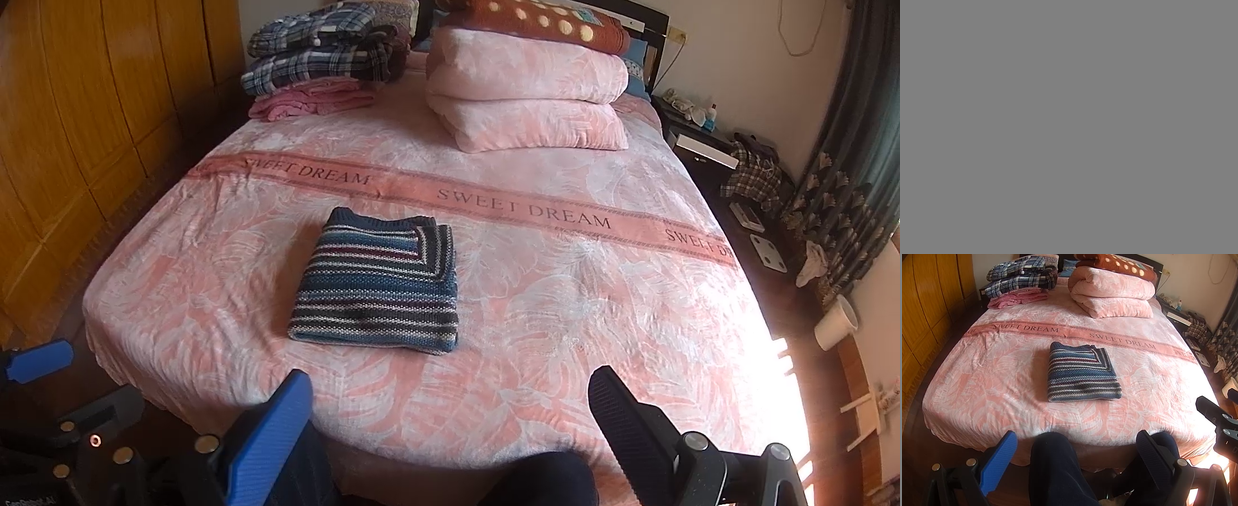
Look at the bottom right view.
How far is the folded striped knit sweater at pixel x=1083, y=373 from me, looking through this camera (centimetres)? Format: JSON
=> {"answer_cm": 51.3}
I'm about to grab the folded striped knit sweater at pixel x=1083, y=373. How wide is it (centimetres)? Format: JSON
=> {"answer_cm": 25.2}
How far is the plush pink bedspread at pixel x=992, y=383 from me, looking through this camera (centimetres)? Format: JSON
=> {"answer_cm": 52.0}
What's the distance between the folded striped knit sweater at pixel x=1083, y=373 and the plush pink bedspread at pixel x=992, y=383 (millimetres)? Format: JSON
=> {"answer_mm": 362}
